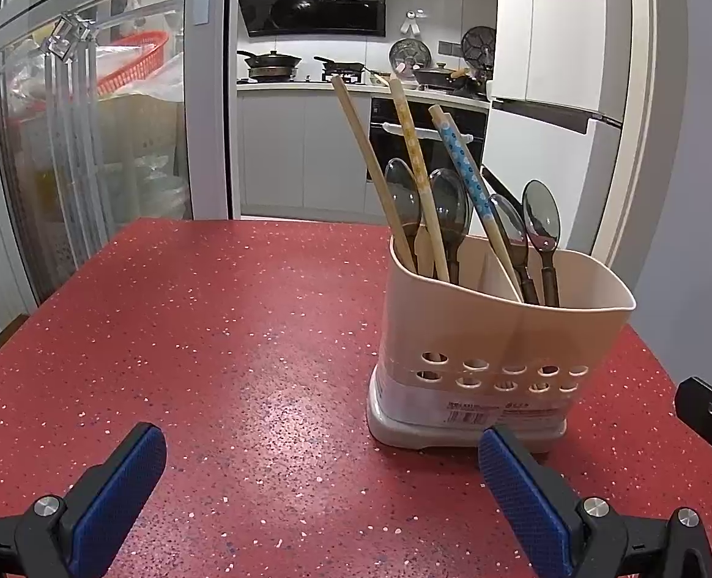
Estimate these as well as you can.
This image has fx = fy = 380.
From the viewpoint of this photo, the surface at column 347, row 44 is 79 in away.
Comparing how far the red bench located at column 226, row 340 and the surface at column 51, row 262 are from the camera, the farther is the surface at column 51, row 262.
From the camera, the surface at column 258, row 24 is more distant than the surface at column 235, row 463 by 68 in.
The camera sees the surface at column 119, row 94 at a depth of 22 in.
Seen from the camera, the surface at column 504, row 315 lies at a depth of 7 in.
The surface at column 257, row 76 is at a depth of 75 in.
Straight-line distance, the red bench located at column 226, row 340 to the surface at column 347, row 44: 91 in.
